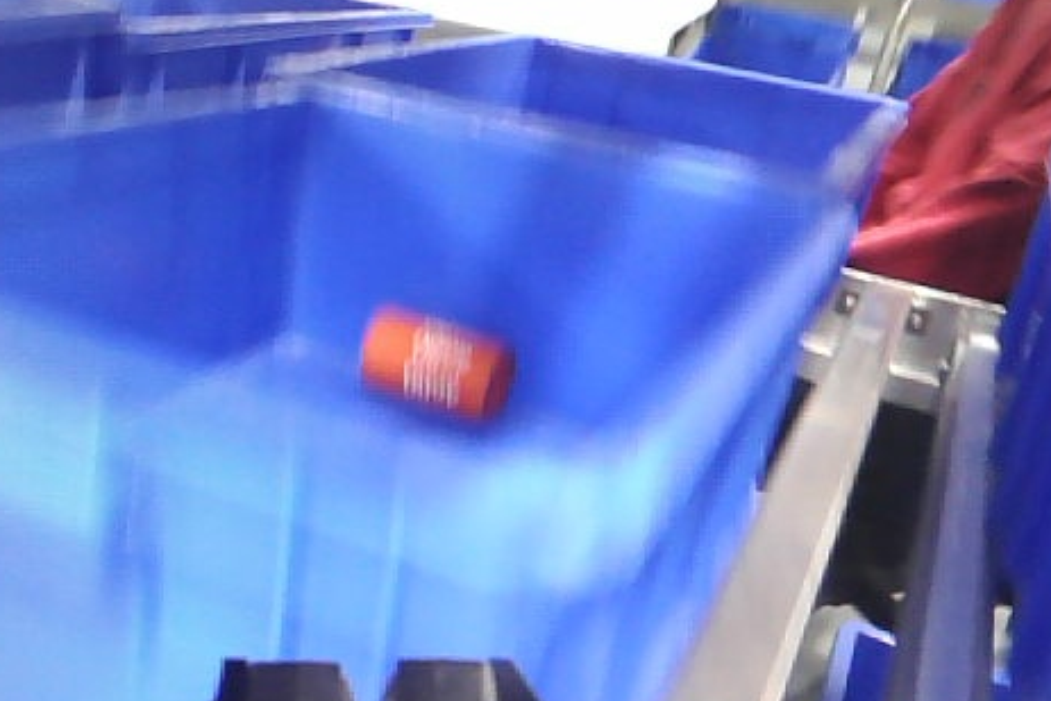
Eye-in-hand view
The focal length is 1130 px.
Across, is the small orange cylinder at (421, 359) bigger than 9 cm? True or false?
false

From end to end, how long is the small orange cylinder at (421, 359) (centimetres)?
8.4 cm

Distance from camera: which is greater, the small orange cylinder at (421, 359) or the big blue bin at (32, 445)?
the small orange cylinder

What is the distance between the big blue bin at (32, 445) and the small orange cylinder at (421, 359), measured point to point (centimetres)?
36.8 cm

